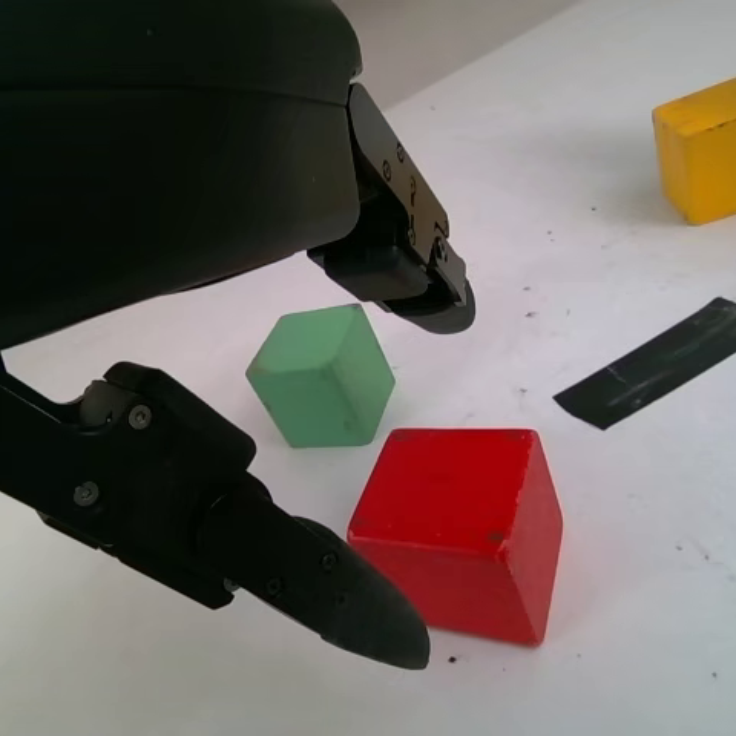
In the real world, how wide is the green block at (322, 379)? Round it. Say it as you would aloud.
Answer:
Six centimetres
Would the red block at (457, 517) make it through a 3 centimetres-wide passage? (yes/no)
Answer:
No
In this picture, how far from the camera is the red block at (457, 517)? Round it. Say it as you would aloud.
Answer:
Sixteen centimetres
